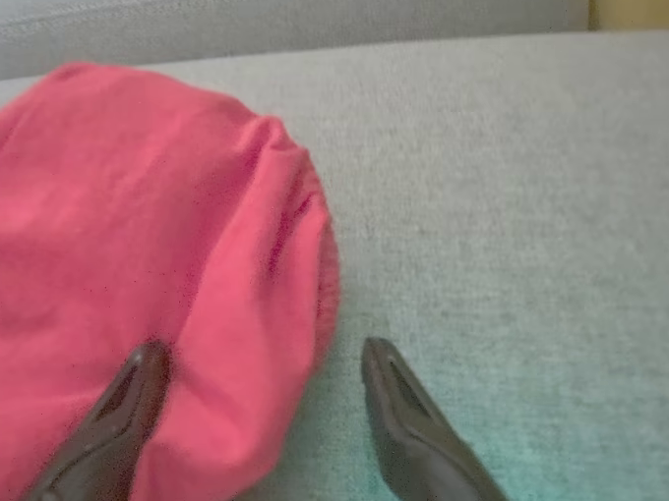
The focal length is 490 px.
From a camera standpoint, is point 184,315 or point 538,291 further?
point 538,291

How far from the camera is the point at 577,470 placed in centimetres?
10.6

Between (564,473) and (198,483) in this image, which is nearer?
(198,483)

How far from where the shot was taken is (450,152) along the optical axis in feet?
0.577

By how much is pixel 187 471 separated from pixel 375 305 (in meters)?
0.069

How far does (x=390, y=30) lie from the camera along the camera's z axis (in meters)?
0.379

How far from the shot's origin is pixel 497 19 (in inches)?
15.20

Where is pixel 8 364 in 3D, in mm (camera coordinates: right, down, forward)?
(-70, 24, 93)

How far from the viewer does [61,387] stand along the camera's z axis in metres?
0.093

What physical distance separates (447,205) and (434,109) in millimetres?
53

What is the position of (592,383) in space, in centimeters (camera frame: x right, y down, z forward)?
(5.9, 3.1, 11.9)

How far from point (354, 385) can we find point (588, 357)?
56 mm

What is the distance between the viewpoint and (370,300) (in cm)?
13.4

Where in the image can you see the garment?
(18,268)

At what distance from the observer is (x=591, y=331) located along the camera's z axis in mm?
128

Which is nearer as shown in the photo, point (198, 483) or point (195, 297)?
point (198, 483)

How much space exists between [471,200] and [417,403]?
0.085 metres

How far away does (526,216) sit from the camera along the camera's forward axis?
0.505 ft
